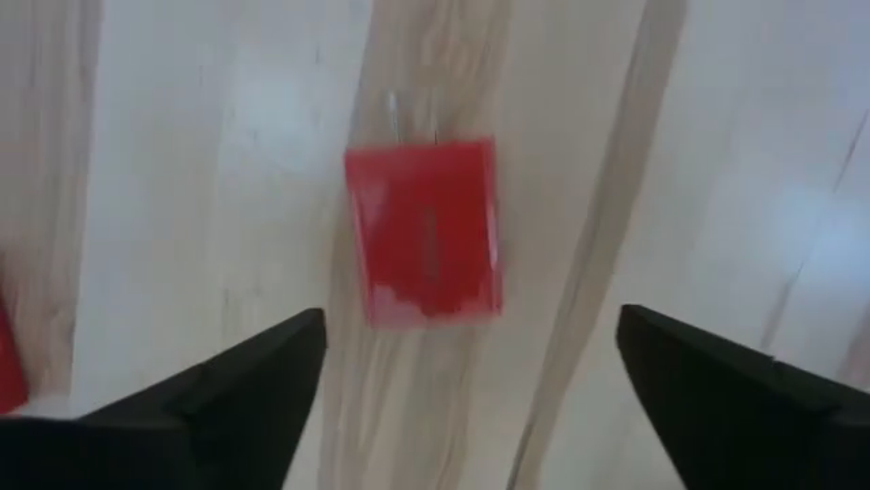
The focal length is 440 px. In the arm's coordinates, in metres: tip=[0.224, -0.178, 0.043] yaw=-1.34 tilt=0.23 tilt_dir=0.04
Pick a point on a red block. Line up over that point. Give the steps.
Red block: pixel (422, 185)
Where the gripper would land: (466, 298)
Offset right in the image ≈ -0.013 m
Offset up in the image ≈ 0.035 m
Image right, in the arm's axes = (cos(yaw), sin(yaw)) = (cos(-1.34), sin(-1.34)) = (0.229, -0.973)
Image up, in the arm's axes = (-sin(yaw), cos(yaw)) = (0.973, 0.229)
Move = offset right × image right + offset up × image up = -0.013 × (0.229, -0.973) + 0.035 × (0.973, 0.229) = (0.031, 0.021) m
New position = tip + move = (0.224, -0.178) + (0.031, 0.021) = (0.255, -0.157) m
Length of the move = √(0.031² + 0.021²) = 0.037 m
Lined up to begin with (within 0.02 m)? 0.037 ≥ 0.02, so no
